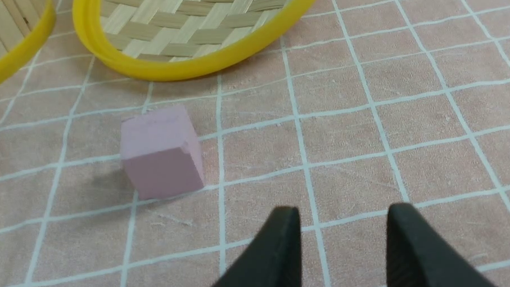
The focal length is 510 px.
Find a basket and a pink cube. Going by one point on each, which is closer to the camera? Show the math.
Basket: at (1, 5), depth ≈ 37.9 cm
Pink cube: at (159, 137), depth ≈ 26.9 cm
Depths: 26.9 < 37.9
Closer to the camera: pink cube
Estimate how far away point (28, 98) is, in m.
0.36
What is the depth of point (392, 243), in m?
0.11
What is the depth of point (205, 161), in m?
0.30
